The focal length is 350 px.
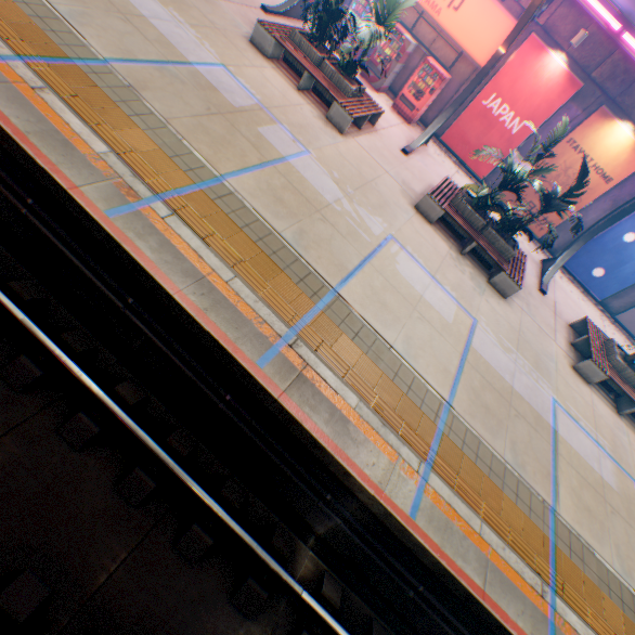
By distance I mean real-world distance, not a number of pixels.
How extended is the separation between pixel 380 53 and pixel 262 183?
11.9 metres

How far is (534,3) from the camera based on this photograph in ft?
33.4

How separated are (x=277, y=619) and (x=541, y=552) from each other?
4.52 m

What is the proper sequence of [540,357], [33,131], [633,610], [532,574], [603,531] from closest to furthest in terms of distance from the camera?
1. [33,131]
2. [532,574]
3. [633,610]
4. [603,531]
5. [540,357]

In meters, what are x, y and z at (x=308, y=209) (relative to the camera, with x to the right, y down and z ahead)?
(-0.20, -2.31, 7.47)

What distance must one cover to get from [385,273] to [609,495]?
7.24 metres

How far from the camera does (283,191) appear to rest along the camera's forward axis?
24.0 feet

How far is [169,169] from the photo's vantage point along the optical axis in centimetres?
591

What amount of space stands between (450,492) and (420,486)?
62 cm

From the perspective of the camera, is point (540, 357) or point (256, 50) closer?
point (540, 357)

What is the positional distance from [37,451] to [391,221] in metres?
8.49

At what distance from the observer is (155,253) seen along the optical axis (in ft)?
16.1

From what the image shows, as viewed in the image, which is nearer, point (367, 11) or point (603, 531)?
point (603, 531)

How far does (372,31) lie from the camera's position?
924 cm

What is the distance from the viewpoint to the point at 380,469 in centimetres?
502

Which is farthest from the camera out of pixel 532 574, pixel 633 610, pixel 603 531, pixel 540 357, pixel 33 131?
pixel 540 357

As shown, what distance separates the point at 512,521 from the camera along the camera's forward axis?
19.2 ft

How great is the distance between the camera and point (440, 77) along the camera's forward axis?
44.2 ft

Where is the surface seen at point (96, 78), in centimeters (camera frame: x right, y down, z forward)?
(-388, -421, 615)

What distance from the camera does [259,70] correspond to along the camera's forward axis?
386 inches

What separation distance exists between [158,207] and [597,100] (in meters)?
15.6

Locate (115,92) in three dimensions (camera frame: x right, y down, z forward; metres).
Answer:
(-3.59, -4.00, 6.21)
